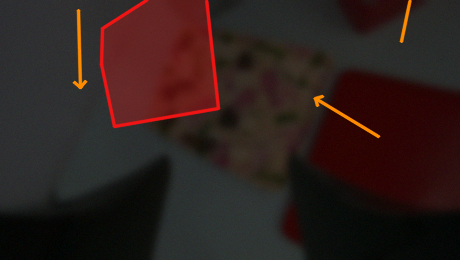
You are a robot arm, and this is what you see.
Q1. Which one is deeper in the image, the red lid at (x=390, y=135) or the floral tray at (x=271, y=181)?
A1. floral tray

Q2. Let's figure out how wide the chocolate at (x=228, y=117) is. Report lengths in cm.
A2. 2.9

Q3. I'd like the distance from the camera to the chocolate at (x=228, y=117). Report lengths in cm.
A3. 37.1

